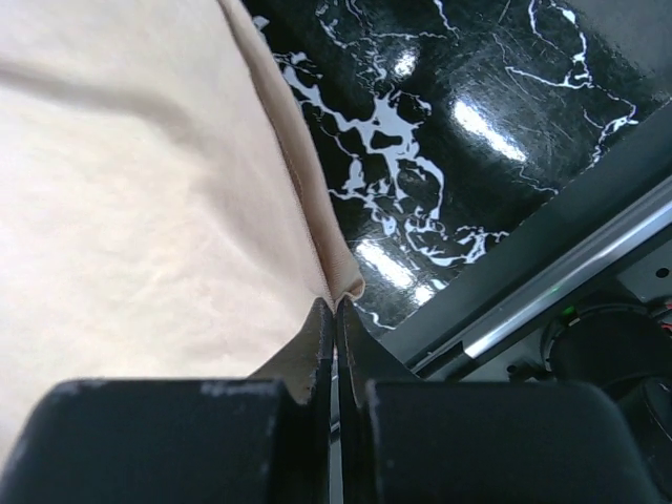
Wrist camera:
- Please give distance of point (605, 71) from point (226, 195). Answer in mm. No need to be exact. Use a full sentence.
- The segment joining point (605, 71) and point (226, 195) has a length of 208 mm.
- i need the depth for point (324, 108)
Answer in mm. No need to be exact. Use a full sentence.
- The photo places point (324, 108) at a depth of 222 mm.
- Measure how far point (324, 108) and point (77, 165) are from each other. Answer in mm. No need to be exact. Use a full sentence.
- As the crow flies, point (324, 108) to point (77, 165) is 169 mm.
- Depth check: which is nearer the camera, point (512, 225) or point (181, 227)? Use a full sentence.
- In the depth comparison of point (512, 225) and point (181, 227), the closer one is point (512, 225).
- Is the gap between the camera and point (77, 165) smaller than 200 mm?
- no
